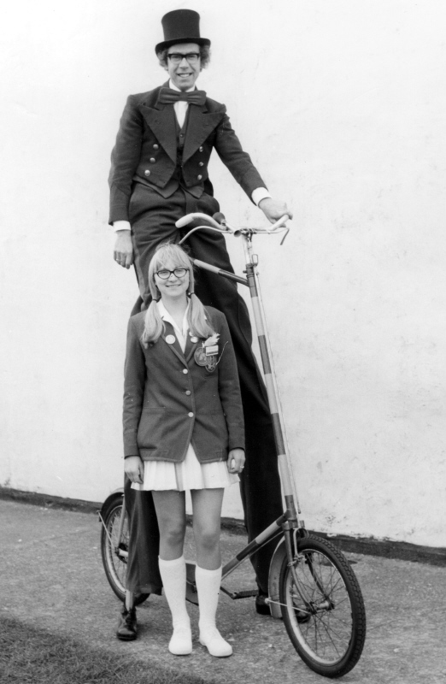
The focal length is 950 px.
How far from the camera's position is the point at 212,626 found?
362cm

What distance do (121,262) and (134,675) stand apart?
62.7 inches

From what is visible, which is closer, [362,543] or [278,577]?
[278,577]

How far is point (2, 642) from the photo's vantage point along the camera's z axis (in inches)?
148

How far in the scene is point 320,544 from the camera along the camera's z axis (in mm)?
3312

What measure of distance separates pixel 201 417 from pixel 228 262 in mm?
787

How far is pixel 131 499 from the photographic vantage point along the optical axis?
3.94 m

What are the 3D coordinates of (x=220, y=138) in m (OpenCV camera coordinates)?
(-0.01, -0.86, 4.04)

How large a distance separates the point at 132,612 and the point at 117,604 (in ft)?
1.48

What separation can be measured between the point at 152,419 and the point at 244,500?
0.69 m

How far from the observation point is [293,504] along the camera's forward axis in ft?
11.4

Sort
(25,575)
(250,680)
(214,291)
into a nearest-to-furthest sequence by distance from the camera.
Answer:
(250,680)
(214,291)
(25,575)

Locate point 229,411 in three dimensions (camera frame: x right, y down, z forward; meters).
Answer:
(0.02, 0.27, 3.66)

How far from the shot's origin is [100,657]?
11.7 feet

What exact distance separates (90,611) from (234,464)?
1.06 metres

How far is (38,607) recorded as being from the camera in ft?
13.6

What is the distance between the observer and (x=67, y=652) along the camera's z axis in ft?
11.9

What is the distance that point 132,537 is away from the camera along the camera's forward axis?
3867mm

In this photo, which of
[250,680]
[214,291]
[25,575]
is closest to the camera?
[250,680]

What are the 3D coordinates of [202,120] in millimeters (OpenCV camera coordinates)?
(-87, -922, 3967)

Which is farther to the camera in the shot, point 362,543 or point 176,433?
point 362,543

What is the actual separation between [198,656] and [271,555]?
1.89ft
